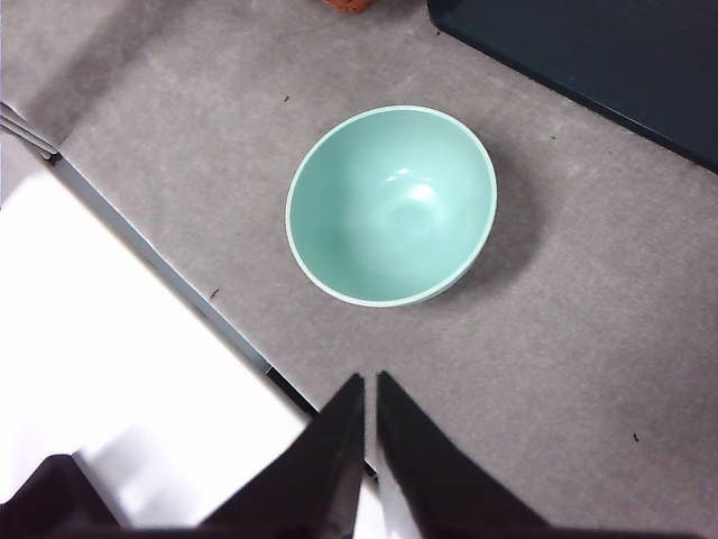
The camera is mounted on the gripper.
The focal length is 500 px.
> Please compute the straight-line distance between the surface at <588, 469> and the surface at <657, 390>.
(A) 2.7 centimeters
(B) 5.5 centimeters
B
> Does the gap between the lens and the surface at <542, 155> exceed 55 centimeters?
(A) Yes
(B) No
B
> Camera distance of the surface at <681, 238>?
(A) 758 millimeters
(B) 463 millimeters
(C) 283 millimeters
C
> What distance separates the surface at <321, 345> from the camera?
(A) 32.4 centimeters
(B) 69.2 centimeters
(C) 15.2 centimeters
A
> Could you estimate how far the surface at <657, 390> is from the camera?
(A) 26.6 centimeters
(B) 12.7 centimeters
A
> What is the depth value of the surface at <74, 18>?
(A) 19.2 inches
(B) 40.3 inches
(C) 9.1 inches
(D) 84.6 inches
A
